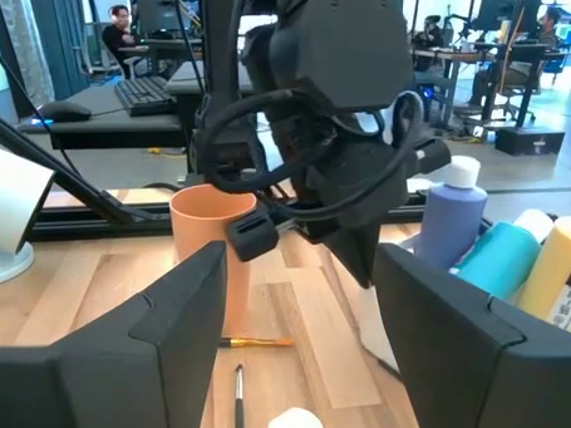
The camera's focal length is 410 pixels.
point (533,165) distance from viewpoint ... 374.8 cm
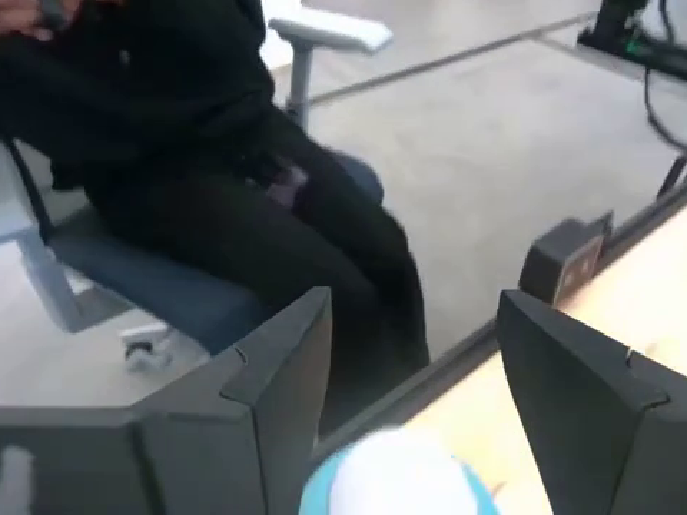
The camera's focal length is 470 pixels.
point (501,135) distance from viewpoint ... 207.3 cm
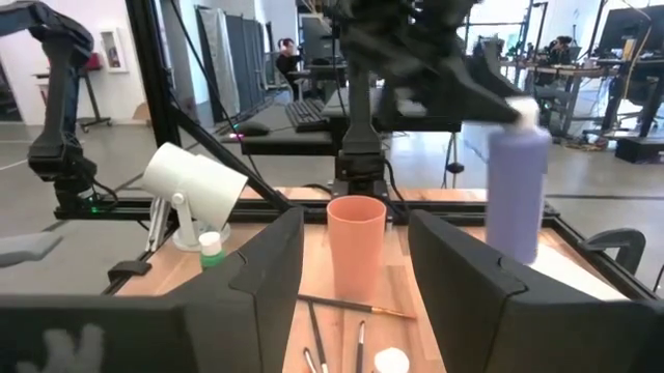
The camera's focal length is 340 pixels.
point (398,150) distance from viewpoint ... 405.7 cm
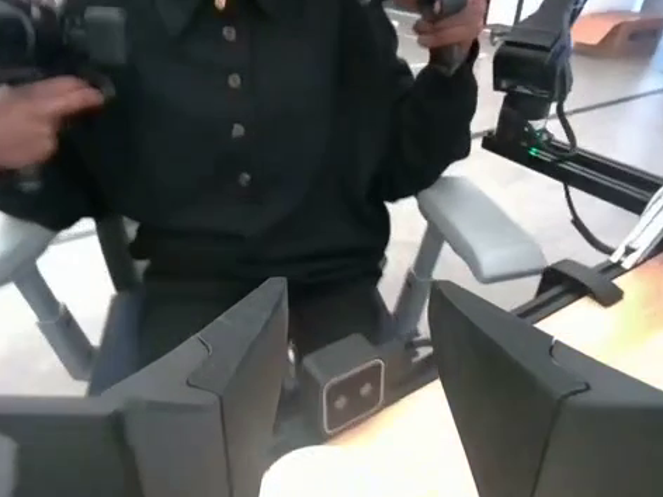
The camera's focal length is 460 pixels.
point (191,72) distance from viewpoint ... 39.2 cm
